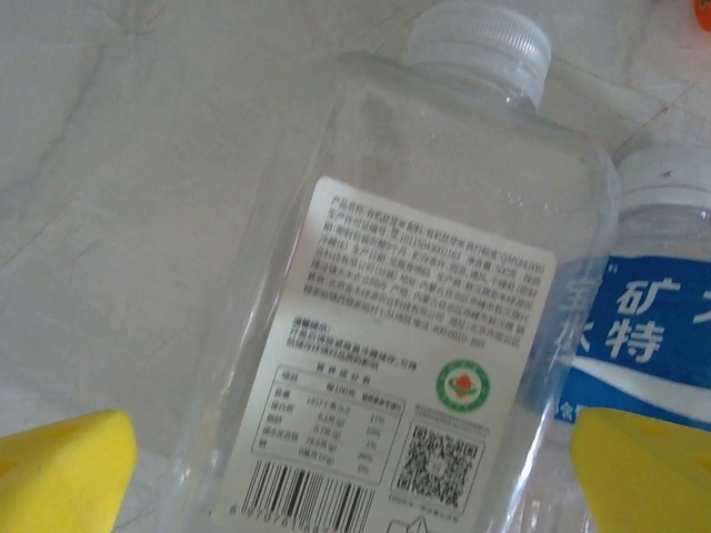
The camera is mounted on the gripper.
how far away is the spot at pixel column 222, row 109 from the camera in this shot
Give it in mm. approx. 147 mm
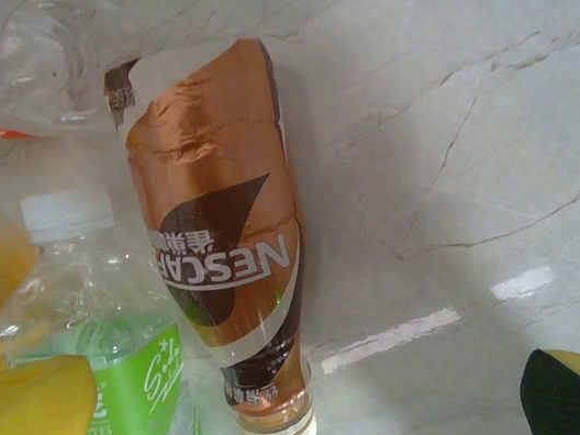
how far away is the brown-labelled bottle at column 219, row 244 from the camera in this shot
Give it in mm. approx. 135 mm
